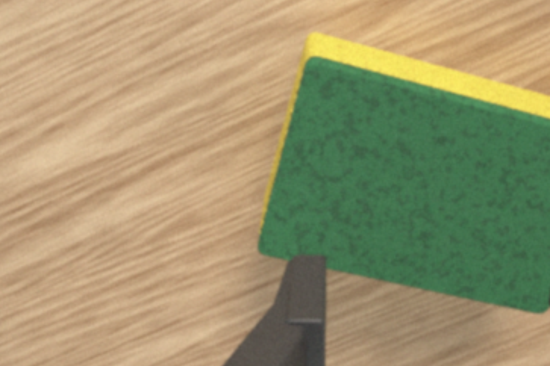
To aim the arm at the point at column 293, row 38, jog it 3.7 cm to the left and 4.2 cm up.
The axial distance from the jaws to the sponge located at column 434, row 176 is 3.2 cm.
In the camera picture, the vertical way to aim at the sponge located at column 434, row 176 is up.
